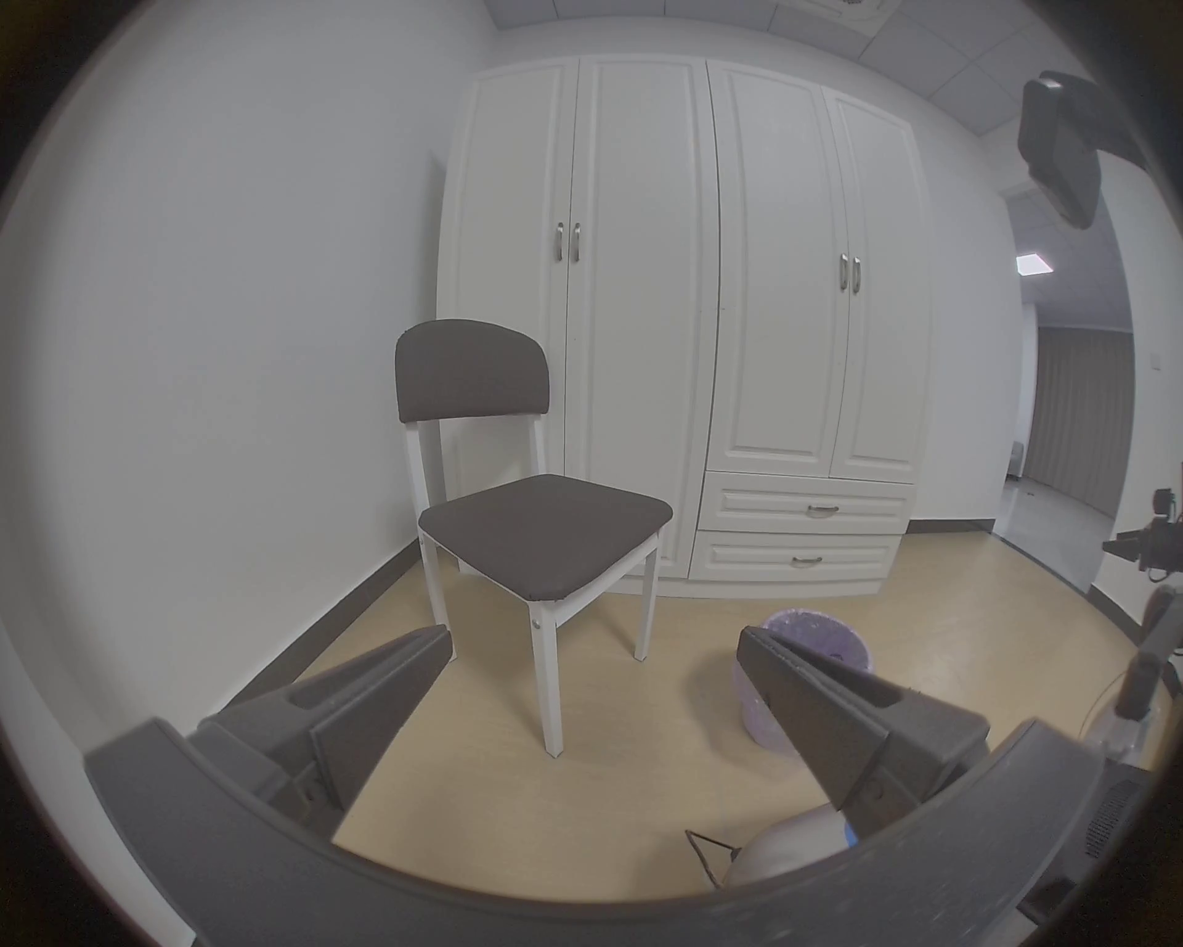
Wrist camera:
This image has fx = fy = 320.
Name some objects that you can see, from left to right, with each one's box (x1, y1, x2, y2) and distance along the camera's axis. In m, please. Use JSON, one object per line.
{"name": "chair with brown seat", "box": [395, 319, 673, 756], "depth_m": 0.471}
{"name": "purple trash bin", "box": [733, 609, 873, 757], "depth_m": 0.553}

